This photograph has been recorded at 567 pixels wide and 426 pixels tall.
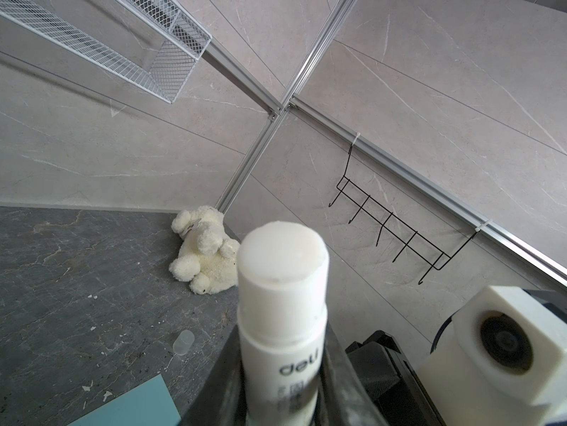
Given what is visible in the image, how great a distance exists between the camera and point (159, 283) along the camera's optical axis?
477mm

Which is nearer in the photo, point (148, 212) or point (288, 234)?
point (288, 234)

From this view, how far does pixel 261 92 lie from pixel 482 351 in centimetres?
71.7

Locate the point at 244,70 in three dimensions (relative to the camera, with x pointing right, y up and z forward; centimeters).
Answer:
(-10.0, 34.2, 59.5)

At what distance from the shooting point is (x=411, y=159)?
65.2 cm

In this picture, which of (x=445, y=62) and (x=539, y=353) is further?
(x=445, y=62)

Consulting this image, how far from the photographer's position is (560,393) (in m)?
0.088

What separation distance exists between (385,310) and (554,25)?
74.9cm

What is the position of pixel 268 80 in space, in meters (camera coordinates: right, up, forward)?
(-0.046, 0.380, 0.708)

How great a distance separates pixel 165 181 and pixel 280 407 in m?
0.688

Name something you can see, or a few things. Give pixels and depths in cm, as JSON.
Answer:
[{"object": "envelope", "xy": [135, 405], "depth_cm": 31.0}, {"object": "stick", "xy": [282, 295], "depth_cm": 5.1}, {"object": "cap", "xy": [183, 341], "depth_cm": 39.2}]

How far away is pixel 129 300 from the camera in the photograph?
1.349ft

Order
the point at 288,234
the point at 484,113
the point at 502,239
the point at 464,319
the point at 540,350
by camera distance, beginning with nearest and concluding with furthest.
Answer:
the point at 288,234
the point at 540,350
the point at 464,319
the point at 502,239
the point at 484,113

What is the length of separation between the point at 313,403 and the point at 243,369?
25 millimetres

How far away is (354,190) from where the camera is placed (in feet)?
2.353

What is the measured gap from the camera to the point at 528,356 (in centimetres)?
9.5

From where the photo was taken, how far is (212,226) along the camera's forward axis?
1.749ft

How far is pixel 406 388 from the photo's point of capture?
0.428 feet
